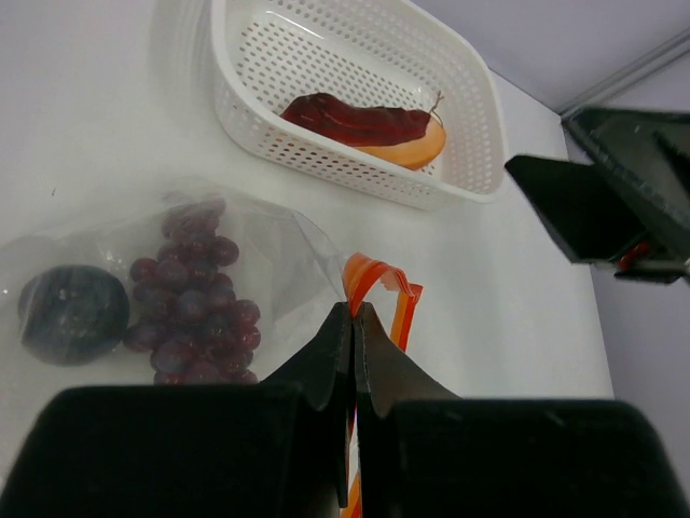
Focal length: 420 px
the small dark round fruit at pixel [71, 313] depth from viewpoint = 26.9 centimetres
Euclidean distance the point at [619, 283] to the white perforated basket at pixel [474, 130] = 38.6 centimetres
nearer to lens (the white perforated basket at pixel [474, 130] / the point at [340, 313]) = the point at [340, 313]
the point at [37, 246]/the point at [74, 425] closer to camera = the point at [74, 425]
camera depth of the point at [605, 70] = 75.6 centimetres
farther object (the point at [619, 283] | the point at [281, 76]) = the point at [619, 283]
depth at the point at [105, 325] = 28.0 centimetres
